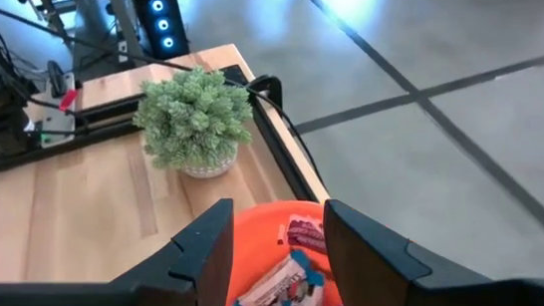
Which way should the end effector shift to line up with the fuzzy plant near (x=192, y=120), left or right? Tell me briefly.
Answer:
Left, I think.
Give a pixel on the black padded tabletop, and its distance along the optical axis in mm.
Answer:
I can't find the black padded tabletop in this picture.
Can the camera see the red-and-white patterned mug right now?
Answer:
no
